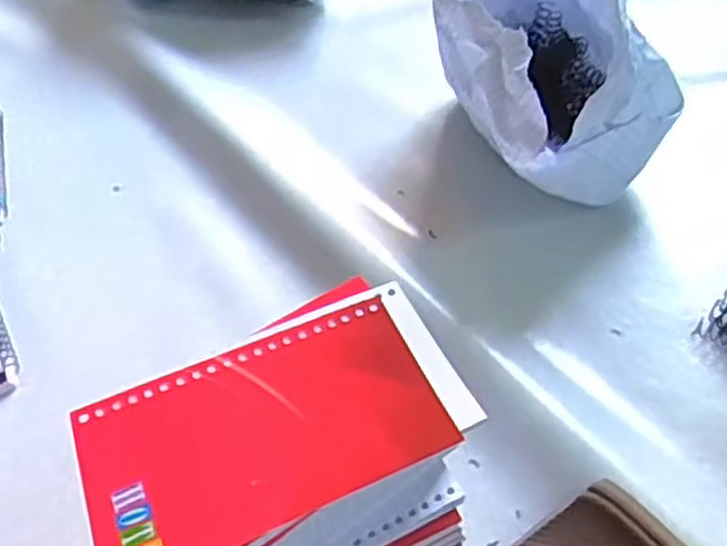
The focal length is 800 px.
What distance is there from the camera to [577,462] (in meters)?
0.421

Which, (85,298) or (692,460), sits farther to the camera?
(85,298)

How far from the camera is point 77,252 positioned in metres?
0.566

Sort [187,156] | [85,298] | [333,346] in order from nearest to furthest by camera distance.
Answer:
[333,346]
[85,298]
[187,156]

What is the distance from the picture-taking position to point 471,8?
52.7cm

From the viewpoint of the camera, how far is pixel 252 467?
0.290 metres

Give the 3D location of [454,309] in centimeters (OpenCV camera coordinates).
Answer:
(5.8, 2.3, 50.9)

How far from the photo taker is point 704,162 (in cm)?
63.5

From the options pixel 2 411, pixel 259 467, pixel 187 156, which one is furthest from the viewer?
pixel 187 156

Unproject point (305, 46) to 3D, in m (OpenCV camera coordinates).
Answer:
(-0.053, -0.204, 0.714)

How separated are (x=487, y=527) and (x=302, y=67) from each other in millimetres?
431

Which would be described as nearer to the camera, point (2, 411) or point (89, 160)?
point (2, 411)

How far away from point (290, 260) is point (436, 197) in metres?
0.118

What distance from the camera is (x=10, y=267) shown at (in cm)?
56.1

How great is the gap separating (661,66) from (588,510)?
0.283 meters

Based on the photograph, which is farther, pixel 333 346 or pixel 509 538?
pixel 509 538

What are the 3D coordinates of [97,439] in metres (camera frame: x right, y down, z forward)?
(-0.099, 0.062, 0.303)

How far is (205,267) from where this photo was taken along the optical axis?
0.547 m

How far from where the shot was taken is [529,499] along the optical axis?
0.419 meters

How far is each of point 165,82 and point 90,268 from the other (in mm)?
200

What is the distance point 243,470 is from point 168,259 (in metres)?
0.291

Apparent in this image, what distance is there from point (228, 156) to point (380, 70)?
158 mm

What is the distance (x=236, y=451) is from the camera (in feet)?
0.972
